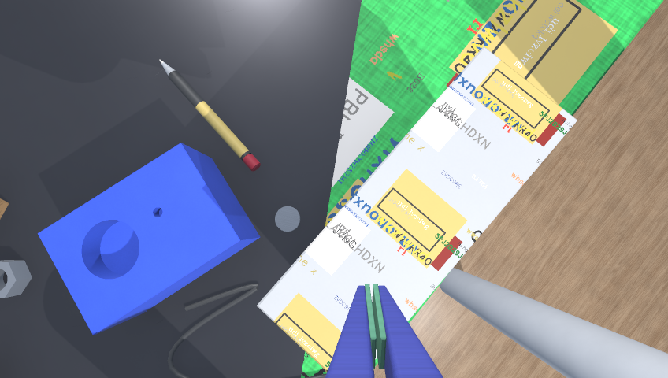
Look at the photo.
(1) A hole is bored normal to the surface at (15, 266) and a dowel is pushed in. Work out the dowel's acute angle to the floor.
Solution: ~1 deg.
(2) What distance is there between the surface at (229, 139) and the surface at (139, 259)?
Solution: ~10 cm.
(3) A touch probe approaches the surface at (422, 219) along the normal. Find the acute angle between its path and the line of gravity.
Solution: ~0 deg.
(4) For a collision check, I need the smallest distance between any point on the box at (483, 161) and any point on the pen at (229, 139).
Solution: ~7 cm.
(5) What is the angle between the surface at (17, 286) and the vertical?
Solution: ~1 deg.
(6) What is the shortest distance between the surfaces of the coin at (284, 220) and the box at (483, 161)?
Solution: ~2 cm.
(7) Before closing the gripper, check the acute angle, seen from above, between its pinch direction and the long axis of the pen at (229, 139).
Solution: ~48 deg.
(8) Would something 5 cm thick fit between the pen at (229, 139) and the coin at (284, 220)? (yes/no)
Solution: No.
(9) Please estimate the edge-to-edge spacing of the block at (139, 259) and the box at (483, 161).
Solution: ~4 cm.
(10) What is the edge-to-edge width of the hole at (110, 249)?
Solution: ~4 cm.
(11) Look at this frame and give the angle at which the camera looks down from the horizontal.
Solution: ~84 deg.
